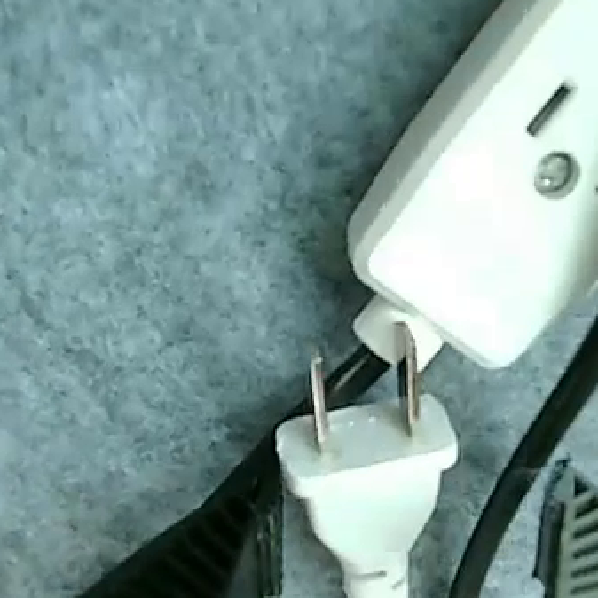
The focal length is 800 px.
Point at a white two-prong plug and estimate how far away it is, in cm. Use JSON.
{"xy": [366, 465], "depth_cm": 10.6}
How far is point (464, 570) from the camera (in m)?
0.129
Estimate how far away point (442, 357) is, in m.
0.123
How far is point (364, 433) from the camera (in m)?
0.109
